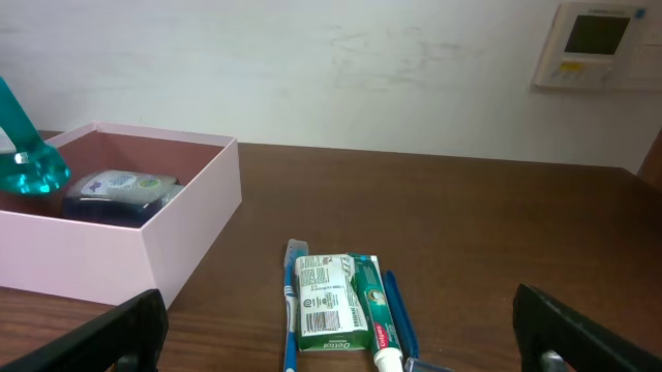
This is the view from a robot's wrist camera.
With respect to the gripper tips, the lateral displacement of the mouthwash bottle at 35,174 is 9.2 in left.
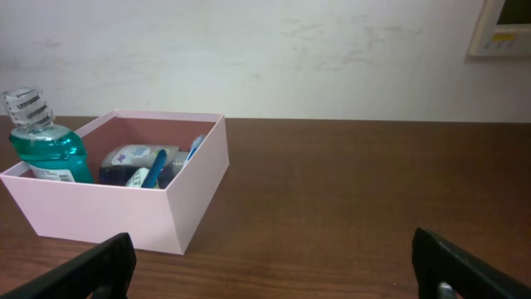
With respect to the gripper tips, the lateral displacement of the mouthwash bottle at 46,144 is 8.5 in left.
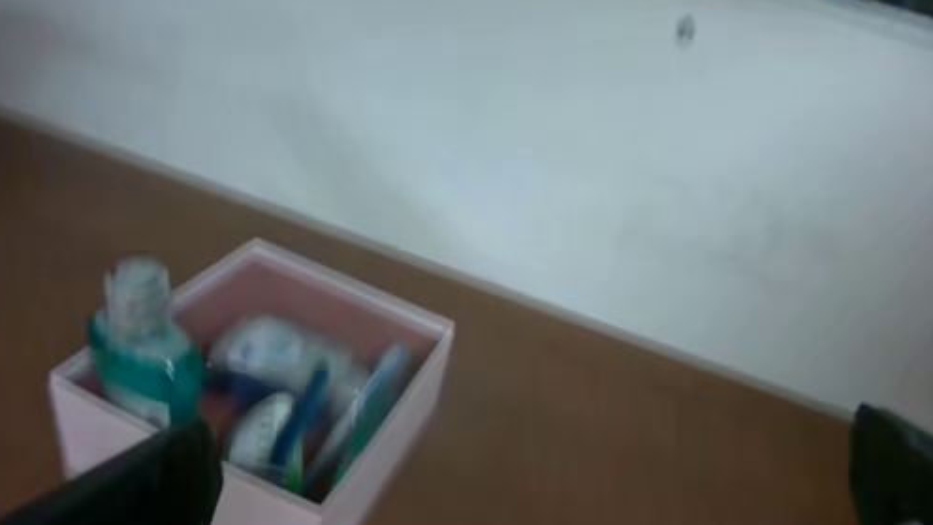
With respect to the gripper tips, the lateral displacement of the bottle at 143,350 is 8.3 in left.
